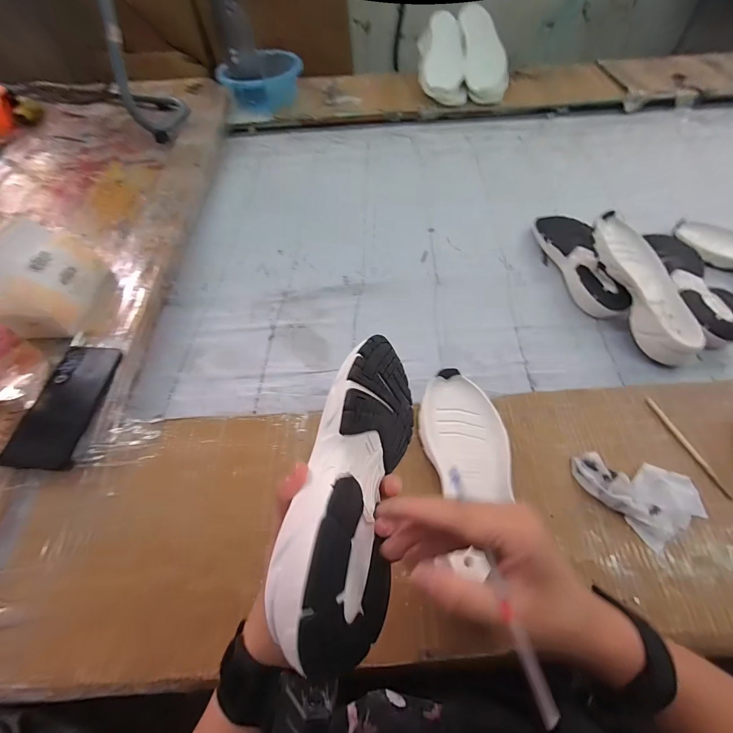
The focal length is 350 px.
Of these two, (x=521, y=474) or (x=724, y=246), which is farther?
(x=724, y=246)

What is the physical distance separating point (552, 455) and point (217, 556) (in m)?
0.392

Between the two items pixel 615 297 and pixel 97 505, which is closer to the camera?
pixel 97 505

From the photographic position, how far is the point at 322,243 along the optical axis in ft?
2.309

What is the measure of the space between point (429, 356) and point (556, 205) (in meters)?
0.471

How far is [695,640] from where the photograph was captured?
314mm

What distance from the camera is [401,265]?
2.111 ft

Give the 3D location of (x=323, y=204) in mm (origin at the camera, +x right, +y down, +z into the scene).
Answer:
(-89, -352, 765)

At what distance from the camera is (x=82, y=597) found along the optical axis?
0.377 metres

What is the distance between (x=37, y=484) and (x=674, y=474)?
73.7 cm

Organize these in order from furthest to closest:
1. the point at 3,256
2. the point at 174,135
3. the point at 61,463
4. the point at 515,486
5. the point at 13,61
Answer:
the point at 13,61 → the point at 174,135 → the point at 3,256 → the point at 61,463 → the point at 515,486

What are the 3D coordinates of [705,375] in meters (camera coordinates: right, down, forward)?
(0.490, 0.013, 0.487)

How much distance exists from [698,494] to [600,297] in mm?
302

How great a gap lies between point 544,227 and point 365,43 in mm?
1878

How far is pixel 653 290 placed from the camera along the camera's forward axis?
1.689ft

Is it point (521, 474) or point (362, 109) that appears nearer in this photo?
point (521, 474)

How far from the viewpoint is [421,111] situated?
0.900 meters

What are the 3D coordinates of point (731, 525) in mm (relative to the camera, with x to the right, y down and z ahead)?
(385, 167, 356)

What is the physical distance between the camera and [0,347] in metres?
0.479

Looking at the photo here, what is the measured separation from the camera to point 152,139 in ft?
2.841

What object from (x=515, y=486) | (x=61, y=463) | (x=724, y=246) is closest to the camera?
(x=515, y=486)

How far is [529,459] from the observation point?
40.9 centimetres

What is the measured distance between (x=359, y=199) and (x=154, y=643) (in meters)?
0.778
